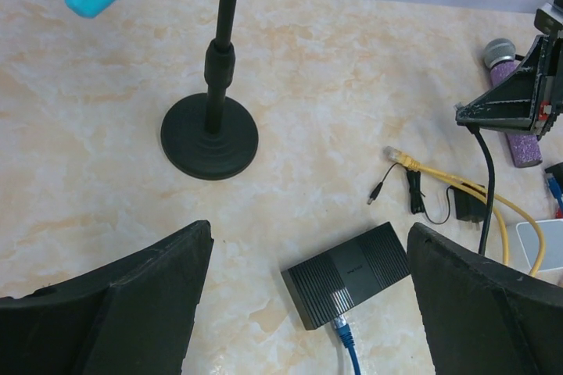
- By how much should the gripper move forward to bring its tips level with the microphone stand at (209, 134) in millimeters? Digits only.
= 208
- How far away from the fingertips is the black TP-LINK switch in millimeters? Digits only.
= 222
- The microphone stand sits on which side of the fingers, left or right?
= left
